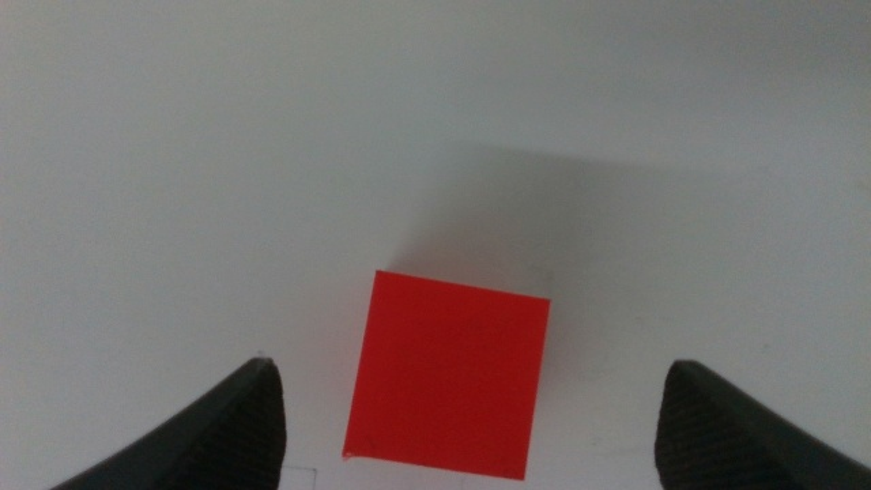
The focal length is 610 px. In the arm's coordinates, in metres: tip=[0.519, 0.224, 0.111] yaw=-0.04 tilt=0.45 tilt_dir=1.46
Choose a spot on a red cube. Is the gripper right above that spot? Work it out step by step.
Red cube: pixel (447, 373)
Where the gripper would land: (453, 376)
Error right in the image ≈ -0.001 m
Error up in the image ≈ 0.001 m
Image right, in the arm's axes = (cos(yaw), sin(yaw)) = (cos(-0.04), sin(-0.04)) = (0.999, -0.040)
Image up, in the arm's axes = (-sin(yaw), cos(yaw)) = (0.040, 0.999)
Move = error right × image right + error up × image up = -0.001 × (0.999, -0.040) + 0.001 × (0.040, 0.999) = (-0.001, 0.001) m
Goal = tip + move = (0.519, 0.224) + (-0.001, 0.001) = (0.518, 0.225) m
Length of the move = √((-0.001)² + 0.001²) = 0.001 m
Lined up (within 0.02 m)? 0.001 < 0.02, so yes
